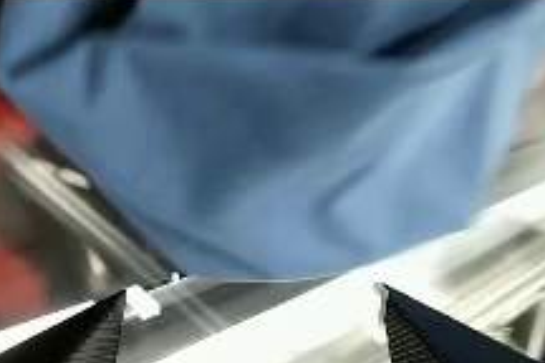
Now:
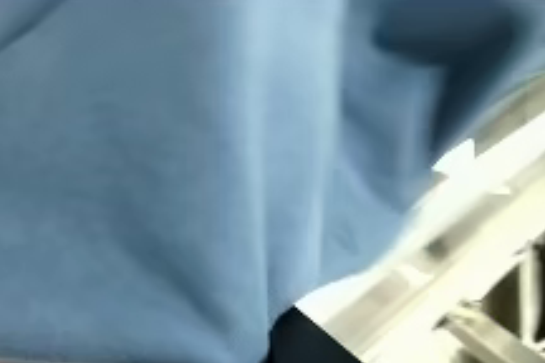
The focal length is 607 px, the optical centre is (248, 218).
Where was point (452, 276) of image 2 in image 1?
[490, 296]
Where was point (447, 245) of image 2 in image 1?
[495, 265]
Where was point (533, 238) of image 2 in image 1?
out of view
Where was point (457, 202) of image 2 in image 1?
[518, 224]
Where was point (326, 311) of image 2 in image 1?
[381, 301]
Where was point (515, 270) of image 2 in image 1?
[538, 304]
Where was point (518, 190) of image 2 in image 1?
out of view
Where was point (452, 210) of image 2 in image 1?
[511, 230]
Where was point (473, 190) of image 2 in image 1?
[533, 215]
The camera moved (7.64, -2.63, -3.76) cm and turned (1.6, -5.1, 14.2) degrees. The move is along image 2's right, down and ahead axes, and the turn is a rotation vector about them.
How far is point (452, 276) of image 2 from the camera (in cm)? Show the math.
In image 1: (490, 296)
Lens distortion: small
With the camera's turn undone = (490, 296) rotated by (-1.6, 5.1, -14.2) degrees = (570, 245)
Shift in x = 570 - 452 = 118 px
Pixels from centre = 570 - 248 = 322 px
Depth = (focal length * move right - pixels from centre * move ahead) / shift = (607 * 7.64 - 322 * (-3.76)) / 118 = (4637.48 - (-1210.72)) / 118 = 5848.2 / 118 = 49.6 cm
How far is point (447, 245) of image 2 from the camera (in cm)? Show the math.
In image 1: (495, 265)
Lens distortion: small
With the camera's turn undone = (495, 265) rotated by (-1.6, 5.1, -14.2) degrees = (567, 213)
Shift in x = 567 - 447 = 120 px
Pixels from centre = 567 - 248 = 319 px
Depth = (focal length * move right - pixels from centre * move ahead) / shift = (607 * 7.64 - 319 * (-3.76)) / 120 = (4637.48 - (-1199.44)) / 120 = 5836.92 / 120 = 48.6 cm
